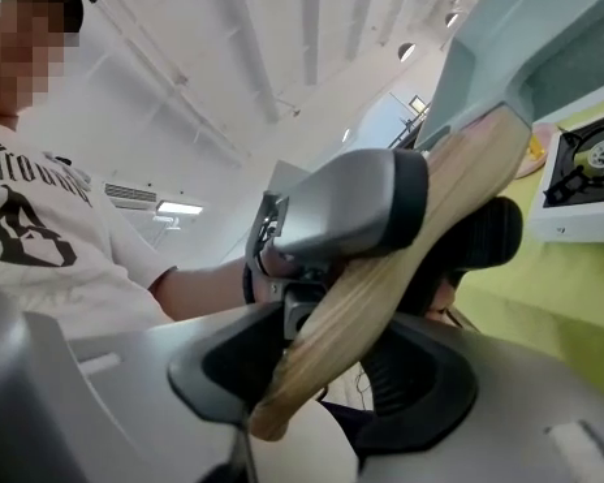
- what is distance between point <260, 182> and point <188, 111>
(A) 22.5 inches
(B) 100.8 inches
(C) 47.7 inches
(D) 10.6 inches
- B
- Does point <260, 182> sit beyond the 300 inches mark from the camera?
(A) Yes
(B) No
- B
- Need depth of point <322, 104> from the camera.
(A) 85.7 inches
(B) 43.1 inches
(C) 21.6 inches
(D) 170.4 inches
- D
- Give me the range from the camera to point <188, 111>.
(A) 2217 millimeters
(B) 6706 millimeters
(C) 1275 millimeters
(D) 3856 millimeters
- A
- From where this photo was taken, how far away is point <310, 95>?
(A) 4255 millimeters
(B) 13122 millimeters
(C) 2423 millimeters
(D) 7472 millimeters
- A
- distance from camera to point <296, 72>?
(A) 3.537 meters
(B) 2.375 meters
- A
